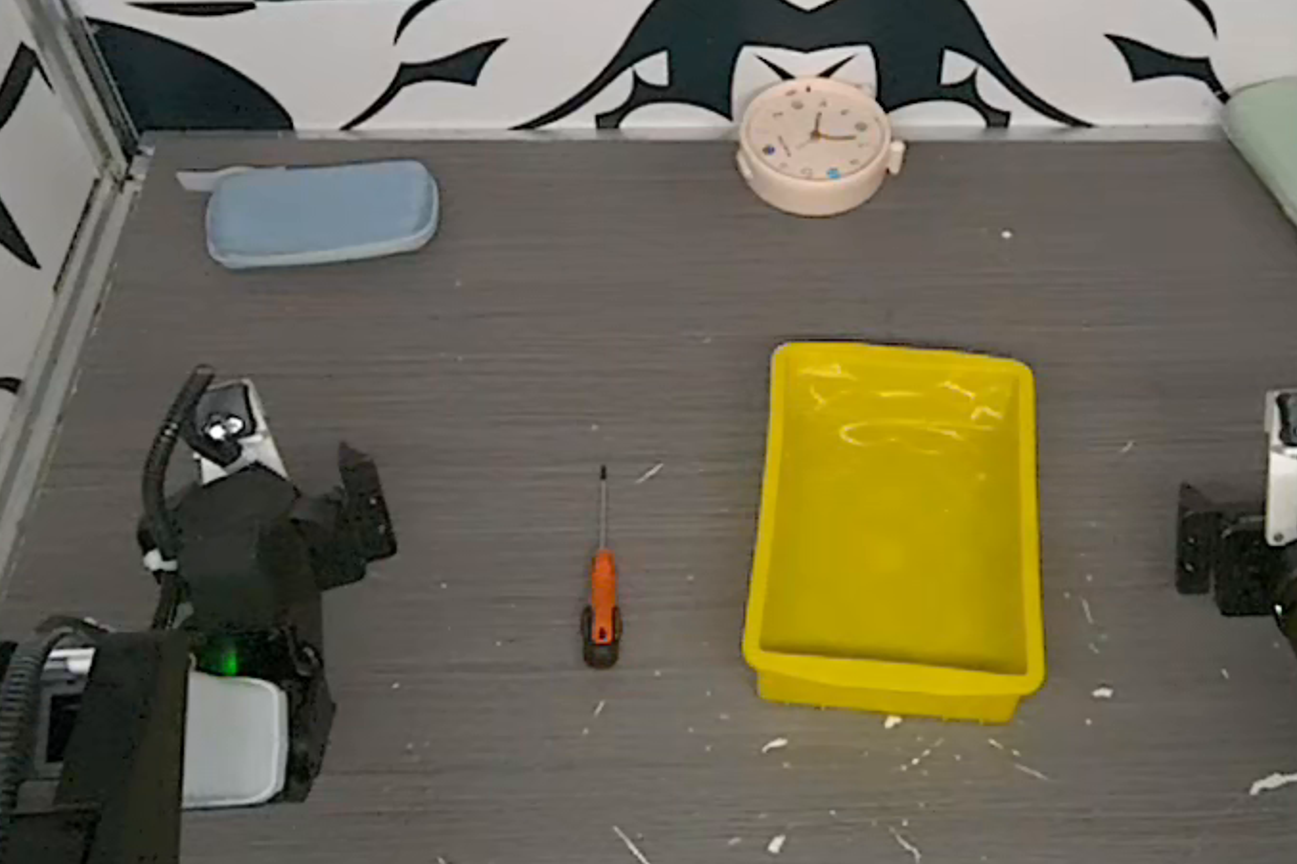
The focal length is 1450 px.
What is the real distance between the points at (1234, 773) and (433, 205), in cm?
70.7
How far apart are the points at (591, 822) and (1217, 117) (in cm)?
78.5
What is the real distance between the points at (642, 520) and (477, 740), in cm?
19.3
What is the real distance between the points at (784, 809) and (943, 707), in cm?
11.6
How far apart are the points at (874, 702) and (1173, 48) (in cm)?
61.8
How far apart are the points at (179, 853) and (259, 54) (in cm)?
82.5
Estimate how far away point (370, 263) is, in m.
1.147
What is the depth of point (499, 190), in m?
1.207
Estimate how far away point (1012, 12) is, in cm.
119.3
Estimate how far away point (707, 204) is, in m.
1.202
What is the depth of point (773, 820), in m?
0.874
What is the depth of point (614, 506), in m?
1.008
